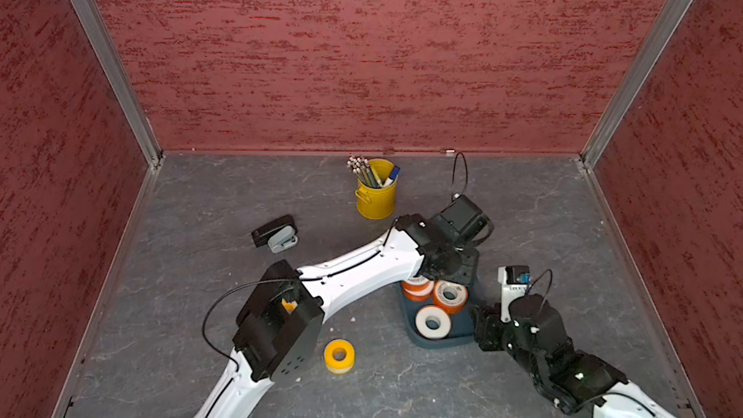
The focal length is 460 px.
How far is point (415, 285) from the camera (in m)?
0.931
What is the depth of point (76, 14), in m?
0.925
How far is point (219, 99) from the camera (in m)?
1.130
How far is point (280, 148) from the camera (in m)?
1.262
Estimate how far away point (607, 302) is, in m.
0.968
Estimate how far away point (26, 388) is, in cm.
79.0
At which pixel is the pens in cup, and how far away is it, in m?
(359, 165), 0.979 m
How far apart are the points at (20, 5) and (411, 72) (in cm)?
75.9
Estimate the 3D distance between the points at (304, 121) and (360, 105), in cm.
15.1
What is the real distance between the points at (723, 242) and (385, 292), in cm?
63.3
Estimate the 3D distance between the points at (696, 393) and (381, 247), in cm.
76.2
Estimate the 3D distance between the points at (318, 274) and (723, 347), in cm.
78.6
